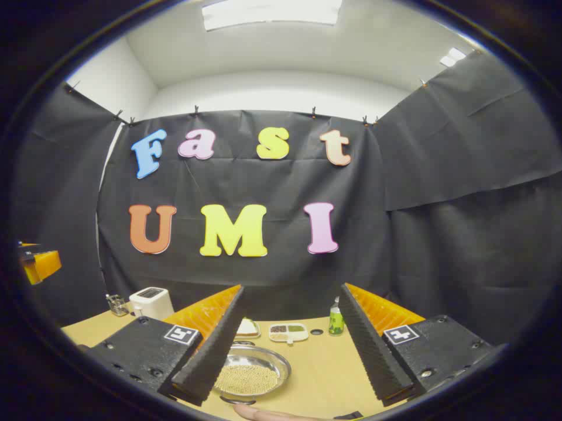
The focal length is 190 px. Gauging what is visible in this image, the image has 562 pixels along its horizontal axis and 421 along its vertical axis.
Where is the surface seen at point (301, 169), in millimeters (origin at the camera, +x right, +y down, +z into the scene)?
(117, -275, 1075)

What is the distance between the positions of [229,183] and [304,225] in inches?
19.64

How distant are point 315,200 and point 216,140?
750 millimetres

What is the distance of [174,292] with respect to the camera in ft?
2.695

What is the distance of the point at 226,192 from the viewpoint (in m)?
1.027

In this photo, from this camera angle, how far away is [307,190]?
3.437 feet

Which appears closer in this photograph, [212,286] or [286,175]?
[212,286]

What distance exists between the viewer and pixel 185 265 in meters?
0.883

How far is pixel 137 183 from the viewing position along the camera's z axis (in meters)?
0.897

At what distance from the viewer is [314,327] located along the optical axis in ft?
2.143

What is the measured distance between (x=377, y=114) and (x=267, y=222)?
1.573 m

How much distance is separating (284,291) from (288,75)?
2253mm

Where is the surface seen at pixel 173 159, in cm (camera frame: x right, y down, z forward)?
(-67.1, -35.9, 99.8)

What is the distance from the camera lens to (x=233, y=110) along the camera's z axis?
3.761ft

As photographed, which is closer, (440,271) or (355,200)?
(440,271)

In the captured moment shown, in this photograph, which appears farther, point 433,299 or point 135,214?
point 135,214

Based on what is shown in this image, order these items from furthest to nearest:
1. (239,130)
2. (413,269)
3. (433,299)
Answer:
(239,130), (413,269), (433,299)

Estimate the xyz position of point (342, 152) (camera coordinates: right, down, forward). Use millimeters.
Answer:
(386, -425, 1106)

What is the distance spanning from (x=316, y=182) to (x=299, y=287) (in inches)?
26.36

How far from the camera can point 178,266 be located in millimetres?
870

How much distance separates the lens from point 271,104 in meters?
1.371

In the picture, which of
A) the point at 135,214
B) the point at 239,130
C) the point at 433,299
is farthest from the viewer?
the point at 239,130

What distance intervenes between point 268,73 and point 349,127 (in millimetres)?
1263
